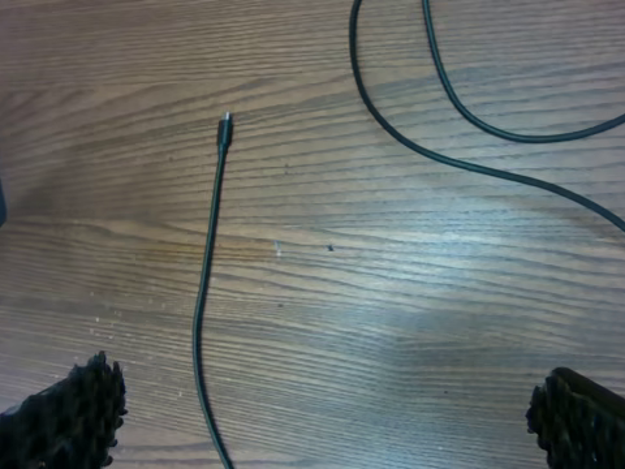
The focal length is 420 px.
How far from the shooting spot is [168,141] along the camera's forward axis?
1.192ft

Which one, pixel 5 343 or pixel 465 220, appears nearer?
pixel 465 220

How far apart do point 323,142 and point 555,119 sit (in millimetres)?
161

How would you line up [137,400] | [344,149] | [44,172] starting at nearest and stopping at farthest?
[344,149] < [137,400] < [44,172]

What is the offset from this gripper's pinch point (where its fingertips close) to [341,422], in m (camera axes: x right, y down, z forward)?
(0.015, 0.096, 0.197)

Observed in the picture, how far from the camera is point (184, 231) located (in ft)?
1.14

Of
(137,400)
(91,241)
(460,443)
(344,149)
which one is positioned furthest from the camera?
(91,241)

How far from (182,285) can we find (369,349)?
0.16 m

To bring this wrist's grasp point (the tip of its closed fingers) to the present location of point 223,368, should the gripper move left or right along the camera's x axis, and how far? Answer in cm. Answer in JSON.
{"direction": "left", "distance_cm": 7.3}

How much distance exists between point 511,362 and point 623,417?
21.5 cm

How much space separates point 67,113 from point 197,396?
0.28 m

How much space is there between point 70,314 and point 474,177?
0.35 metres

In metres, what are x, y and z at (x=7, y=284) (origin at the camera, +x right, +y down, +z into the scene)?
(-0.277, 0.046, 0.400)

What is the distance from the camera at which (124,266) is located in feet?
1.19

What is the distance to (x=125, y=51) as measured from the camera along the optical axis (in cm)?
39.0

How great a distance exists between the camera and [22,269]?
396 mm

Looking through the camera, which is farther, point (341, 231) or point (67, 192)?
point (67, 192)

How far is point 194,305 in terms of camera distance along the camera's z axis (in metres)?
0.34

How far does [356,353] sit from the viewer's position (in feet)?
0.97

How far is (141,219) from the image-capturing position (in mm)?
363

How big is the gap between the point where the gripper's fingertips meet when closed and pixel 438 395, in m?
0.21

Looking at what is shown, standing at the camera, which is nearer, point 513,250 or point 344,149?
point 513,250

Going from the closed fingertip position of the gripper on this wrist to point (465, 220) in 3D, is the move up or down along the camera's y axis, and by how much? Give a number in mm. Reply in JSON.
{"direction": "up", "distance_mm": 44}

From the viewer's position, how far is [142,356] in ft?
1.14

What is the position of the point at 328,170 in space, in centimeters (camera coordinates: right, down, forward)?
(1.3, -4.8, 31.6)

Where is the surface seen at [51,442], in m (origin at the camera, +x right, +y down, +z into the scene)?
(-0.044, 0.035, 0.073)

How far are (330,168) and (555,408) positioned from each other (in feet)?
0.81
